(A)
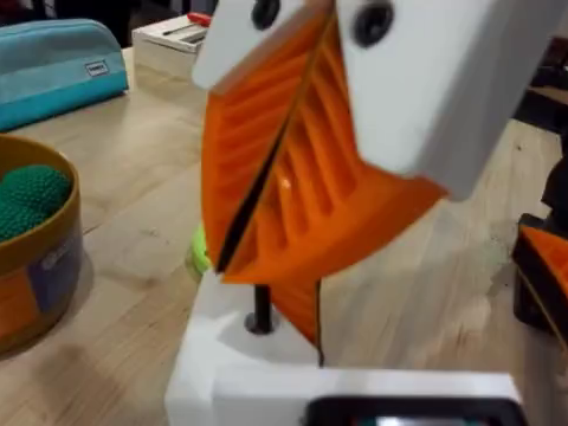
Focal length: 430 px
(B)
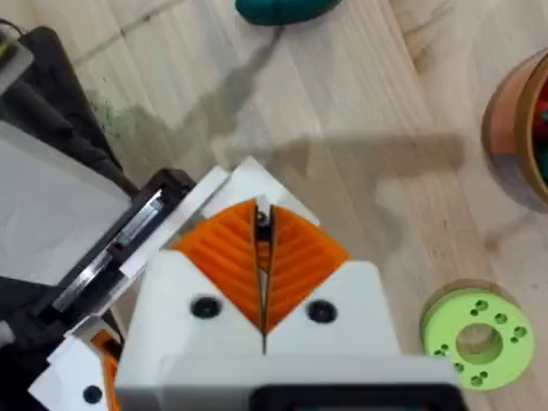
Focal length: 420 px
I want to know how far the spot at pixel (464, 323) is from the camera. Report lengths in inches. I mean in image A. 14.4
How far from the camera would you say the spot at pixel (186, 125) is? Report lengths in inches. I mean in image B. 15.2
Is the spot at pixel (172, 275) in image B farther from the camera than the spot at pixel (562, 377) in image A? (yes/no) No.
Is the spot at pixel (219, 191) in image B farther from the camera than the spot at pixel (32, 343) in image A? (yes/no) No.
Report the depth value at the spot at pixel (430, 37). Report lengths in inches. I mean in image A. 3.6
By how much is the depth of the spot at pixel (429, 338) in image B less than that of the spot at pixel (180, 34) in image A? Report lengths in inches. 13.8
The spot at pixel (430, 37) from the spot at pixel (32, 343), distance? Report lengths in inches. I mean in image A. 12.3
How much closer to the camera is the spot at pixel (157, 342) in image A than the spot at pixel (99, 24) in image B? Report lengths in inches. 2.7
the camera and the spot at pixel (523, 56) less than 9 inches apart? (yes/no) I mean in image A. Yes.
